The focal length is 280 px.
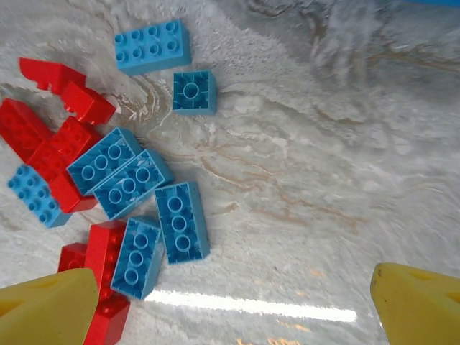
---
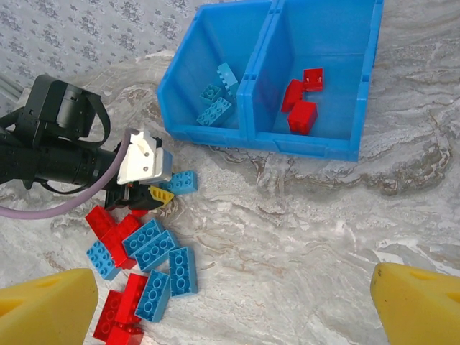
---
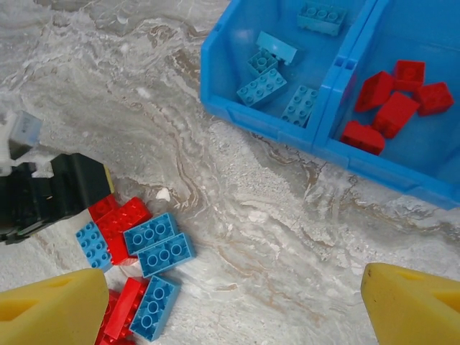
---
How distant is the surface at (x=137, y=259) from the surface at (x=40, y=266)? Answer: They're about 15.3cm apart.
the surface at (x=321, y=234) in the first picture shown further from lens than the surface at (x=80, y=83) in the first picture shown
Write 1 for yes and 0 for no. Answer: 0
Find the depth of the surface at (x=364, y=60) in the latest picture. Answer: Maybe 31.1cm.
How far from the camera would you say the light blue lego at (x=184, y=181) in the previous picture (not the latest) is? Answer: That's 45.9cm.
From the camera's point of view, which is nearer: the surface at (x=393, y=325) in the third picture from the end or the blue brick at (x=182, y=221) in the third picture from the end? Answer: I'd say the surface at (x=393, y=325) in the third picture from the end.
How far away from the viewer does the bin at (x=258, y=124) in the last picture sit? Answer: The bin at (x=258, y=124) in the last picture sits about 34.1cm away.
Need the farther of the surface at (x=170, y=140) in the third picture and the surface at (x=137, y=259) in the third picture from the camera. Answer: That's the surface at (x=170, y=140) in the third picture.
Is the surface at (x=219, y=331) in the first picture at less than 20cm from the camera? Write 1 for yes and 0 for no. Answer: 0
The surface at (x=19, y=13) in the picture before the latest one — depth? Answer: Somewhere near 63.3cm.
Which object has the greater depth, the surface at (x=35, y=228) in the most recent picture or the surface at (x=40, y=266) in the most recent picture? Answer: The surface at (x=40, y=266) in the most recent picture is further away.
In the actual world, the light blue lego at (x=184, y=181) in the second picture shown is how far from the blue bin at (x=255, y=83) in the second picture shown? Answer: I'd say 19.1cm.
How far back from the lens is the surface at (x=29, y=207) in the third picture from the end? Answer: About 26.1cm from the camera.
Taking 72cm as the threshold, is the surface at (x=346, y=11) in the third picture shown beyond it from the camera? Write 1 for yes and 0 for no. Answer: 0
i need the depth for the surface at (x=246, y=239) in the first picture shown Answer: That's 23.8cm.
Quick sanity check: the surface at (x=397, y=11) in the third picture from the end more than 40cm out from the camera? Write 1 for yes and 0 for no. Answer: 0
